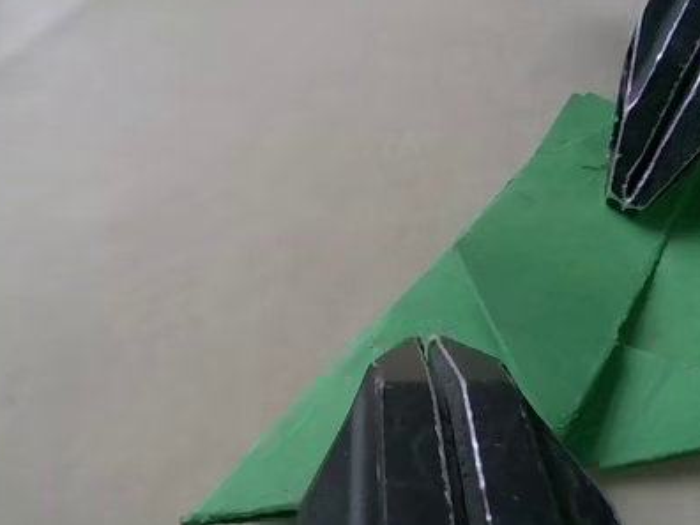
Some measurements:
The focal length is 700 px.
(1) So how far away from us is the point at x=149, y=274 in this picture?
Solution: 0.134 m
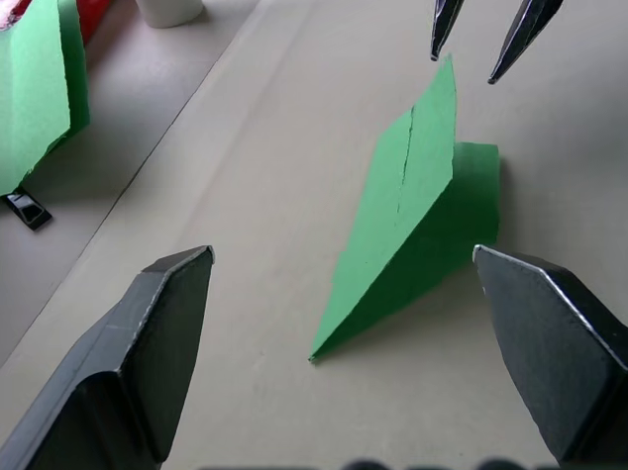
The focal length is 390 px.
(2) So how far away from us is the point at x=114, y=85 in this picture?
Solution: 0.349 m
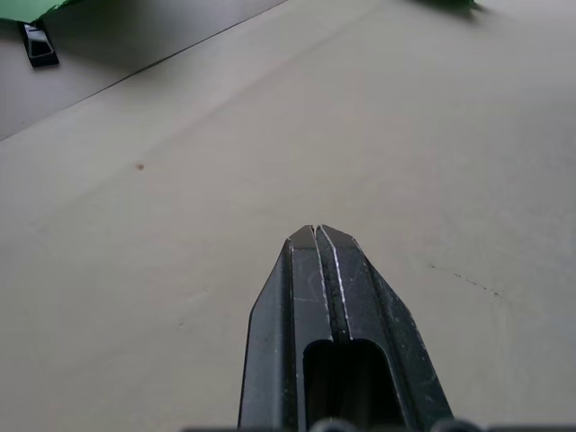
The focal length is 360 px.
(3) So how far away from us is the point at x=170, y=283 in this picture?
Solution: 0.124 m
